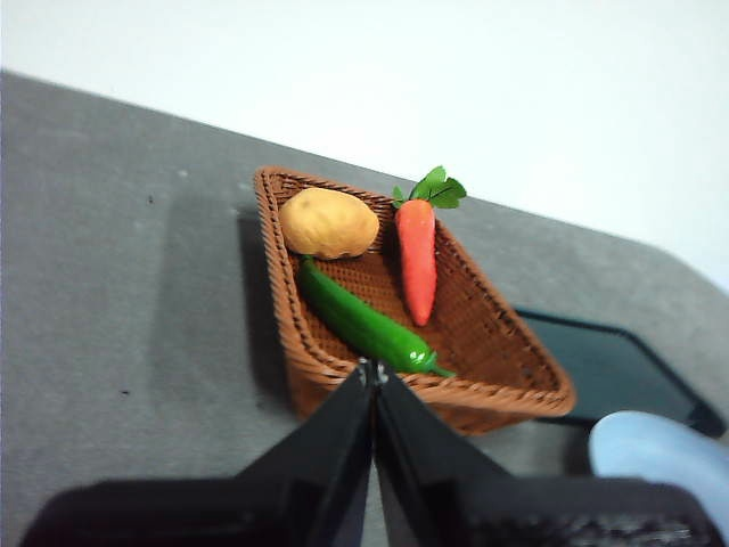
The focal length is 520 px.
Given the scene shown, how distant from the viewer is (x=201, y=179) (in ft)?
1.777

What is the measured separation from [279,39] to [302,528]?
2.302 ft

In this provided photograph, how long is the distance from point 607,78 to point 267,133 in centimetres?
54.4

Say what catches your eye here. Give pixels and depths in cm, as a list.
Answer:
- single pepper (363, 325): 35.4 cm

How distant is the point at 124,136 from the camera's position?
22.20 inches

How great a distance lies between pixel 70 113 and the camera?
560 mm

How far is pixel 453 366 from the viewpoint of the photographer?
0.400 metres

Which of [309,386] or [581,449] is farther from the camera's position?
[581,449]

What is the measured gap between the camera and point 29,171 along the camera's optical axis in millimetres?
426

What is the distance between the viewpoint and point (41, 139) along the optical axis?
1.588 feet

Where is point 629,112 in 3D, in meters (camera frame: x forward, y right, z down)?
(0.875, 0.431, -0.273)

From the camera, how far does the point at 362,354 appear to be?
1.179 feet

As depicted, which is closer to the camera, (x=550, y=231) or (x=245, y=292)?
(x=245, y=292)

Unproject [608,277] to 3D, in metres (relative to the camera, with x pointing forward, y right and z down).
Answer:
(0.810, 0.368, 0.005)

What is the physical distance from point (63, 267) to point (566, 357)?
43.6 cm

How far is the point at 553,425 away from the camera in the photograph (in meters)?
0.408

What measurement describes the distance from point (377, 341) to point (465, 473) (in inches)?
10.53

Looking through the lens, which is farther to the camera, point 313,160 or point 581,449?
point 313,160
